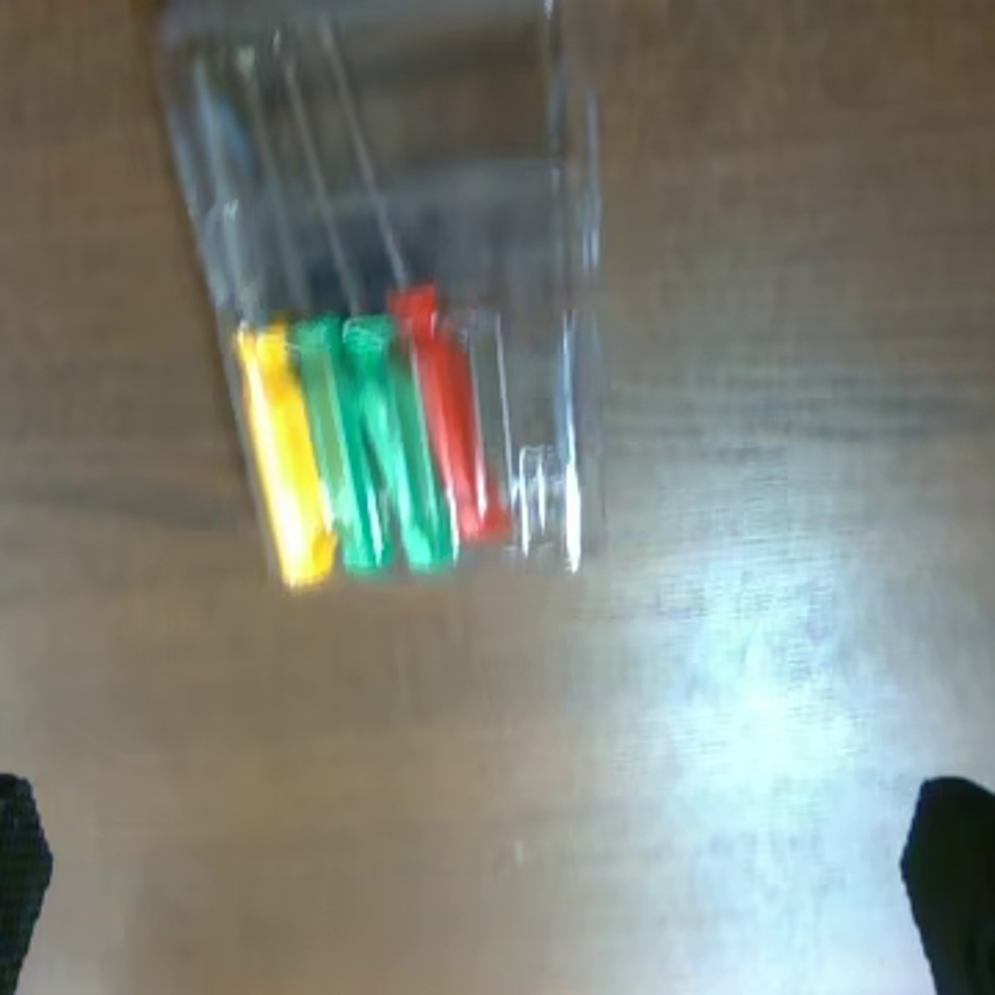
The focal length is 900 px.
Tell me how to nudge the arm so it's aiming right at the case at [382, 330]. Give it in centimetres. Tell me briefly. -> Shift 1.8 cm to the left and 2.7 cm up.
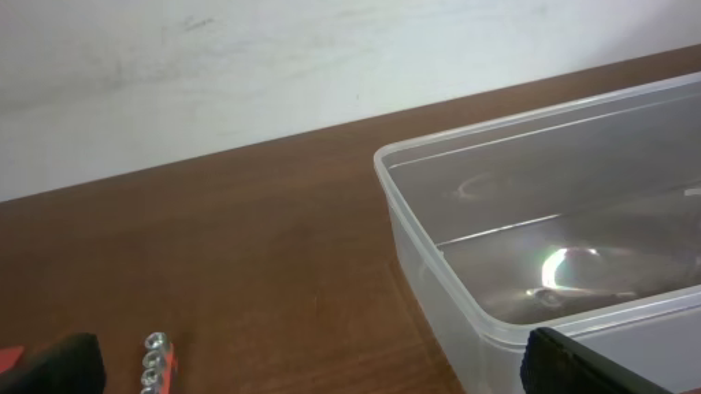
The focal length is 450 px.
Tell me how to nudge the arm so it's aiming right at the metal strip at [152, 390]. Give it in centimetres. Tell me briefly. -> Shift 10.2 cm to the left and 16.0 cm down.
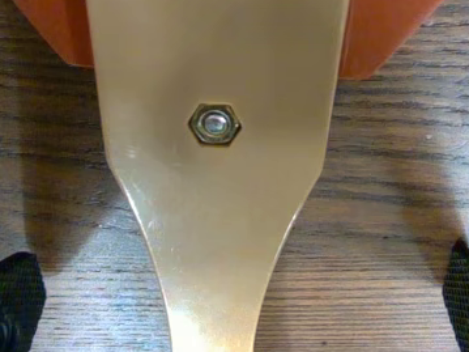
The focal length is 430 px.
Tell me how to nudge the arm so it's aiming right at the orange spatula at [213, 43]. Give it in centimetres. Tell me briefly. -> Shift 0.3 cm to the left and 5.7 cm up.
